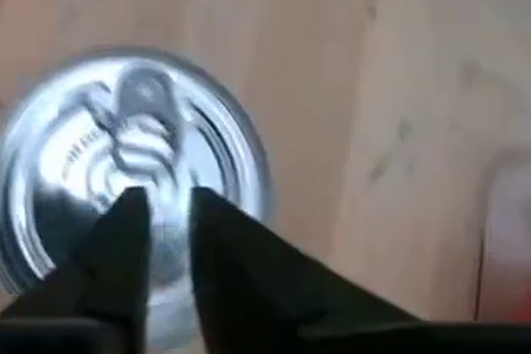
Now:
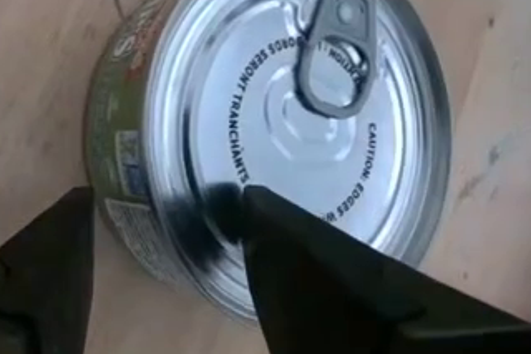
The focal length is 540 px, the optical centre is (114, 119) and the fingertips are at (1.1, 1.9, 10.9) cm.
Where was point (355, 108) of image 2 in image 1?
[175, 157]
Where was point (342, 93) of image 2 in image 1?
[163, 148]
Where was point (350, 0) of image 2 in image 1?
[148, 83]
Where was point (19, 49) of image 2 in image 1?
out of view
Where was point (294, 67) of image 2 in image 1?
[111, 147]
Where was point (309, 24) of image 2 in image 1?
[113, 112]
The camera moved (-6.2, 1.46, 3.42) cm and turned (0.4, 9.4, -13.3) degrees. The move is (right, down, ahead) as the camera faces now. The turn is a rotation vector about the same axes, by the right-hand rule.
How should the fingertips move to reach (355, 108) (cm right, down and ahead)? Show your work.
Match in image 1: (175, 157)
Lens distortion: small
Without the rotation = (175, 157) rotated by (-0.4, -9.4, 13.3) degrees = (76, 163)
Shift in x = 76 - 355 = -279 px
Pixels from centre = 76 - 114 = -38 px
Depth = (focal length × move right - pixels from centre × move ahead) / shift = (540 × (-6.2) - (-38) × 3.42) / (-279) = (-3348 - (-129.96)) / (-279) = -3218.04 / (-279) = 11.5 cm
Right of the camera = (x - centre x) × depth / focal length = (355 - 114) × 11.5 / 540 = 5.1 cm
Down from the camera = (y - centre y) × depth / focal length = (108 - 119) × 11.5 / 540 = -0.2 cm
Offset = (right, down, depth) - fingertips = (5.1, -0.2, 11.5) - (1.1, 1.9, 10.9) = (4.0, -2.1, 0.6) cm
Between the fingers? maybe
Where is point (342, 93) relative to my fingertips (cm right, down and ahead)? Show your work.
Match in image 1: (163, 148)
Lens distortion: small
Without the rotation = (163, 148) rotated by (-0.4, -9.4, 13.3) degrees = (67, 152)
Shift in x = 67 - 342 = -275 px
Pixels from centre = 67 - 114 = -47 px
Depth = (focal length × move right - pixels from centre × move ahead) / shift = (540 × (-6.2) - (-47) × 3.42) / (-275) = (-3348 - (-160.74)) / (-275) = -3187.26 / (-275) = 11.6 cm
Right of the camera = (x - centre x) × depth / focal length = (342 - 114) × 11.6 / 540 = 4.9 cm
Down from the camera = (y - centre y) × depth / focal length = (93 - 119) × 11.6 / 540 = -0.6 cm
Offset = (right, down, depth) - fingertips = (4.9, -0.6, 11.6) - (1.1, 1.9, 10.9) = (3.8, -2.5, 0.7) cm
Between the fingers? no
